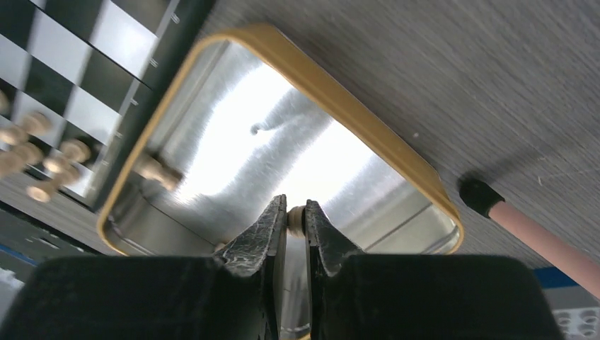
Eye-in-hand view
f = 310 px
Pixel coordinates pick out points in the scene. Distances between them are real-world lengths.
A straight line from the point at column 507, row 110 to the point at column 143, row 292 would be 8.8 in long.
In this image, the depth of the point at column 333, row 86 is roughly 7.1 in.
The vector from the point at column 258, row 165 to the point at column 61, row 63 has a length of 5.7 in.
